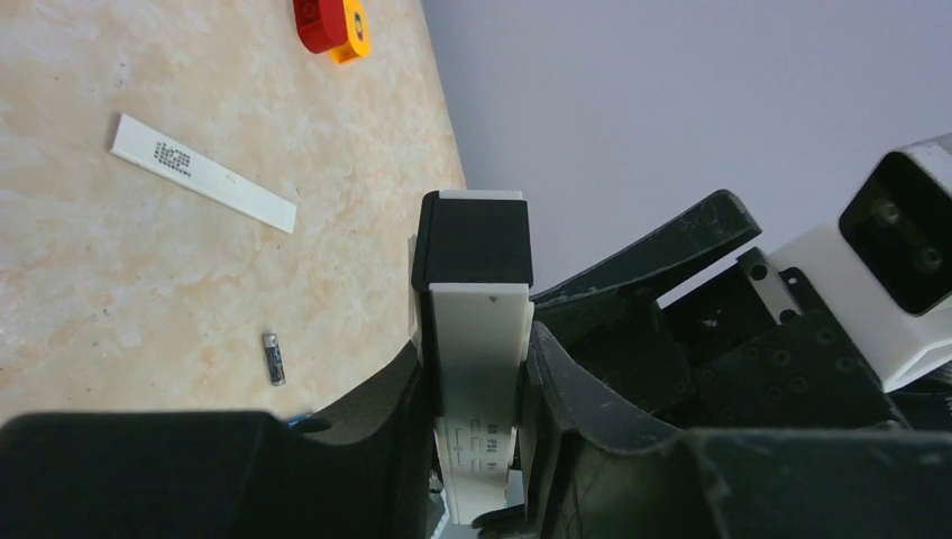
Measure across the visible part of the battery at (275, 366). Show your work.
Actual span: about 4.3 cm
Edges: (269, 334), (279, 386)
Span in the image = sqrt((279 - 269)^2 + (386 - 334)^2) = 53 px
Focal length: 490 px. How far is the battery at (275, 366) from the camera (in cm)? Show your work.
Distance from the camera = focal length * actual span / span in the image = 490 * 4.3 / 53 = 39.8 cm
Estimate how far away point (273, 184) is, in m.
0.419
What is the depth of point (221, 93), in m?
0.381
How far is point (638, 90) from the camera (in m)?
0.717
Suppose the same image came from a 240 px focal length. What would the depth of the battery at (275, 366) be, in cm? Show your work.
Distance from the camera = focal length * actual span / span in the image = 240 * 4.3 / 53 = 19.5 cm
